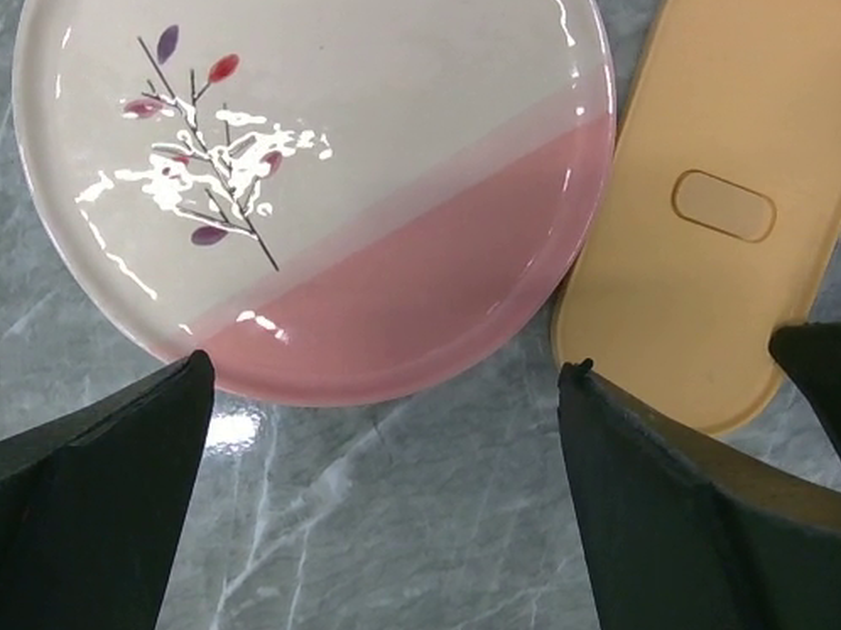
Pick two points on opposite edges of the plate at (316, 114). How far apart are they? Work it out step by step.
Physical size: about 21.1 cm
Opposite edges: (21, 146), (612, 146)
Size in pixels = 612 - 21 = 591 px
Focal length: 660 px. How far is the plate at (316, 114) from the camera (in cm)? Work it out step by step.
Depth = focal length * physical size / size in pixels = 660 * 21.1 / 591 = 23.6 cm
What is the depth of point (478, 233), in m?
0.25
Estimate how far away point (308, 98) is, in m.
0.24
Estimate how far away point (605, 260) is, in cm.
26.0
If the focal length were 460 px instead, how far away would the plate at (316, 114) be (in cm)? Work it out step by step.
Depth = focal length * physical size / size in pixels = 460 * 21.1 / 591 = 16.4 cm
